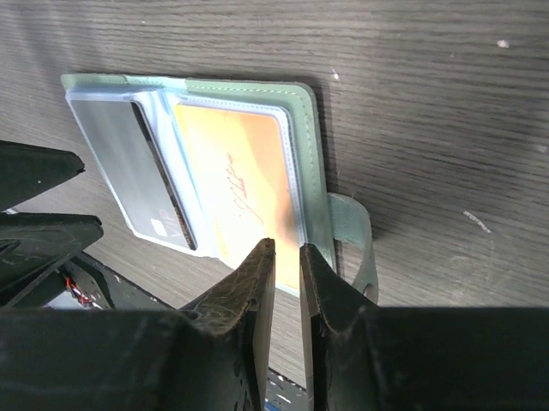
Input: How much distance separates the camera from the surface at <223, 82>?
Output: 0.137 m
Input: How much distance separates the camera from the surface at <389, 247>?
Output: 0.136 m
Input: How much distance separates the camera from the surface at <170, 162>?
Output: 0.174 m
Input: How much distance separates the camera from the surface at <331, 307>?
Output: 0.080 m
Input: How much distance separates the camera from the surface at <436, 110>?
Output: 0.099 m
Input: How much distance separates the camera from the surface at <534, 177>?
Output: 0.092 m
